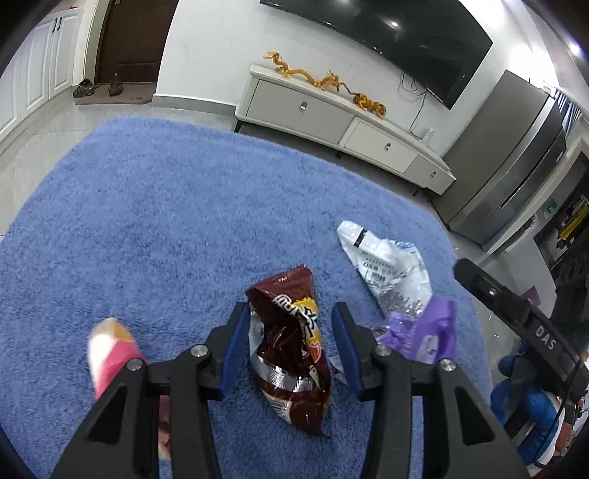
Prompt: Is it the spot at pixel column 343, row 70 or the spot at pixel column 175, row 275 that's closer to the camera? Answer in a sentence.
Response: Of the spot at pixel column 343, row 70 and the spot at pixel column 175, row 275, the camera is closer to the spot at pixel column 175, row 275.

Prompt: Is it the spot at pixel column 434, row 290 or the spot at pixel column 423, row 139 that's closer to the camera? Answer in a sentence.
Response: Of the spot at pixel column 434, row 290 and the spot at pixel column 423, row 139, the camera is closer to the spot at pixel column 434, row 290.

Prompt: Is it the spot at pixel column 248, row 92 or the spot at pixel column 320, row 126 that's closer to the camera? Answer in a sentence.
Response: Of the spot at pixel column 248, row 92 and the spot at pixel column 320, row 126, the camera is closer to the spot at pixel column 248, row 92.

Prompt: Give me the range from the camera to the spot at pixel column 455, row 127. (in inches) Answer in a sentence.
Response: In camera coordinates, the spot at pixel column 455, row 127 has a depth of 56.9 inches.

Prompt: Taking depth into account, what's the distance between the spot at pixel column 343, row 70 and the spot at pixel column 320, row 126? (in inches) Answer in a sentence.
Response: As the crow flies, the spot at pixel column 343, row 70 to the spot at pixel column 320, row 126 is 18.3 inches.

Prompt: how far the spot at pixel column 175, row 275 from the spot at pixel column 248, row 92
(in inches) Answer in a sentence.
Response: The distance separating the spot at pixel column 175, row 275 and the spot at pixel column 248, row 92 is roughly 45.8 inches.

